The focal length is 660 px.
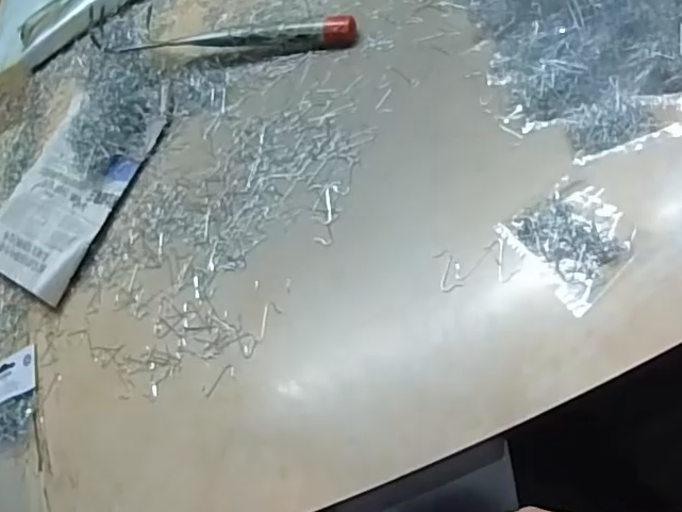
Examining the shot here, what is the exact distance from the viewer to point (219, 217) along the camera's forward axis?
0.604 meters

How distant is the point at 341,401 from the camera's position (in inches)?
19.13

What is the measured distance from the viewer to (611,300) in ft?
1.446

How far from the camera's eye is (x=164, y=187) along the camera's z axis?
0.648 metres

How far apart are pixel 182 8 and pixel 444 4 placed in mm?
357

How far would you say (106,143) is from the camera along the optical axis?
66.8 centimetres

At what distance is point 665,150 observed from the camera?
47.2cm

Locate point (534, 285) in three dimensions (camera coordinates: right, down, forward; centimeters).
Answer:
(14.2, 2.2, 46.7)

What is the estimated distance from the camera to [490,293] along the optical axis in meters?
0.479

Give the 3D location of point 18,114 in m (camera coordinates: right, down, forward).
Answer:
(-0.463, -0.180, 0.819)

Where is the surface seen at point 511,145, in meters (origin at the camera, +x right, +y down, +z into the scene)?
(0.141, -0.092, 0.525)

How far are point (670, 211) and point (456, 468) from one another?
0.252 metres

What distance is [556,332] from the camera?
1.471 feet

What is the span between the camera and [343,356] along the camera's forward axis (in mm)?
501
